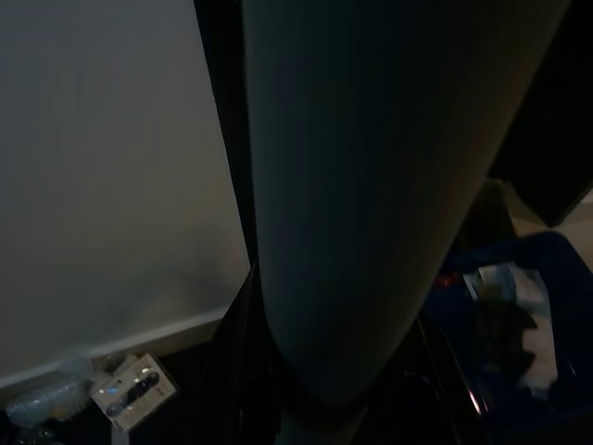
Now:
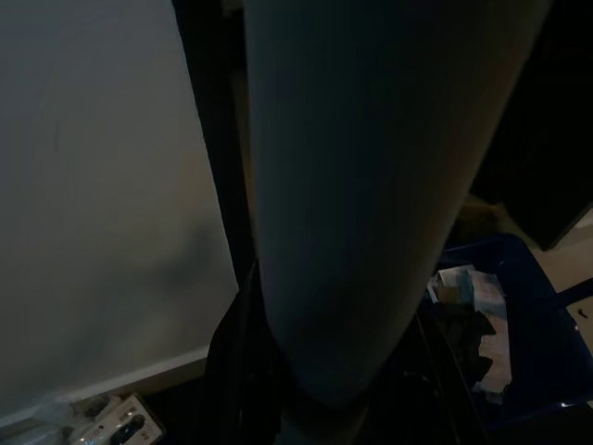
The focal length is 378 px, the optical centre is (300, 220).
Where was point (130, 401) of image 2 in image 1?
[145, 359]
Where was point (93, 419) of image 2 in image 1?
[111, 374]
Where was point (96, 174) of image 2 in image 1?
[117, 122]
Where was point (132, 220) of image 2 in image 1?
[149, 170]
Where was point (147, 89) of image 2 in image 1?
[164, 38]
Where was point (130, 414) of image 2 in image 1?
[145, 371]
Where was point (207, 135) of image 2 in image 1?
[217, 85]
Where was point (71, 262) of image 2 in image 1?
[93, 211]
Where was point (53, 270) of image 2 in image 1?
[77, 218]
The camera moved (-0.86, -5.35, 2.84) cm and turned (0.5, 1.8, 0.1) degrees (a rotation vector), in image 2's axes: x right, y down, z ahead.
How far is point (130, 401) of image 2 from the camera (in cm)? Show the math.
In image 1: (145, 359)
Lens distortion: small
With the camera's turn undone = (145, 359) rotated by (-0.5, -1.8, -0.1) degrees = (131, 365)
Parallax in y = 365 - 401 = -36 px
Pixels from centre = 365 - 220 = 145 px
Depth = (focal length * move down - pixels from centre * move ahead) / parallax = (378 * (-5.35) - 145 * 2.84) / (-36) = (-2022.3 - 411.8) / (-36) = -2434.1 / (-36) = 67.6 cm
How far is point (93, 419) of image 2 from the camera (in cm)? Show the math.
In image 1: (111, 374)
Lens distortion: small
With the camera's turn undone = (111, 374) rotated by (-0.5, -1.8, -0.1) degrees = (95, 381)
Parallax in y = 381 - 419 = -38 px
Pixels from centre = 381 - 220 = 161 px
Depth = (focal length * move down - pixels from centre * move ahead) / parallax = (378 * (-5.35) - 161 * 2.84) / (-38) = (-2022.3 - 457.24) / (-38) = -2479.54 / (-38) = 65.3 cm
